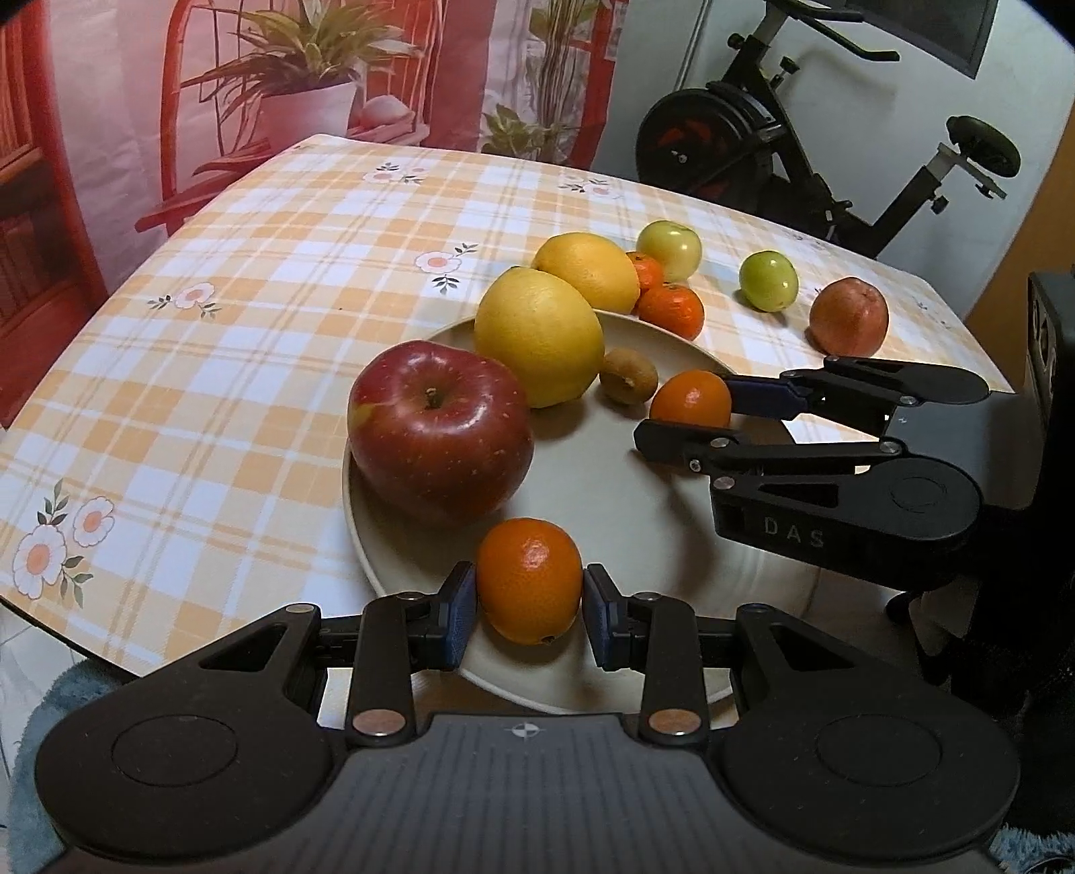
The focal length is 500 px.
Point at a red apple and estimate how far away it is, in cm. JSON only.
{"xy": [438, 420], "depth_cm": 15.0}
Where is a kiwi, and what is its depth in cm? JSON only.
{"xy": [629, 374], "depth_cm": 22.6}
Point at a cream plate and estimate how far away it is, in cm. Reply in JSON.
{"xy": [632, 517], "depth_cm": 20.5}
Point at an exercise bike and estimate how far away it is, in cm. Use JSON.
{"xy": [711, 140], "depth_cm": 115.0}
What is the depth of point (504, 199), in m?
0.398
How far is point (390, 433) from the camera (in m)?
0.147
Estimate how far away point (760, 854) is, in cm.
3.5
